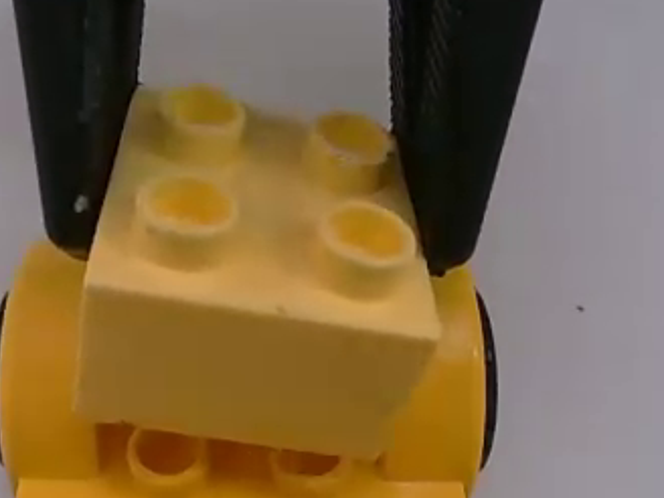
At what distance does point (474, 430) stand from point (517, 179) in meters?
0.08

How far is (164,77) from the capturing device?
0.17 meters

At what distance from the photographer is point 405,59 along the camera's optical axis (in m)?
0.09

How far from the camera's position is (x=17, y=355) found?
0.278ft

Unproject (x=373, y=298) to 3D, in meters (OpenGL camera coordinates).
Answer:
(0.004, -0.005, -0.073)

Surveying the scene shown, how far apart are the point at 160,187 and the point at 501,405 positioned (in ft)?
0.24

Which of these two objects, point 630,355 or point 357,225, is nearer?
point 357,225

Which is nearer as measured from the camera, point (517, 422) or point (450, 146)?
point (450, 146)

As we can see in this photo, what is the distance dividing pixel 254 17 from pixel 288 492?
129 millimetres

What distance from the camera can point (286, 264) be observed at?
74 millimetres

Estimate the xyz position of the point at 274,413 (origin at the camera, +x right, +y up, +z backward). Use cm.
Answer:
(-0.6, -1.6, -7.8)

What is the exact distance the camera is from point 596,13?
19.9cm

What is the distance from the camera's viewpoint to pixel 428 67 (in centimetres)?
7.8

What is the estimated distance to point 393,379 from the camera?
7.5cm

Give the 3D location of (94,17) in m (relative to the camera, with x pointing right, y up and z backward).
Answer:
(-0.021, 0.021, -0.070)

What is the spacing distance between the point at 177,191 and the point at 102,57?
14 millimetres

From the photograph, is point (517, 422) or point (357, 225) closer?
point (357, 225)

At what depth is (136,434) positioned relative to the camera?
0.285 ft

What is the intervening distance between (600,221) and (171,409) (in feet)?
0.33

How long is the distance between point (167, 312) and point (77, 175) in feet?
0.05

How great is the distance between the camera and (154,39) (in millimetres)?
178
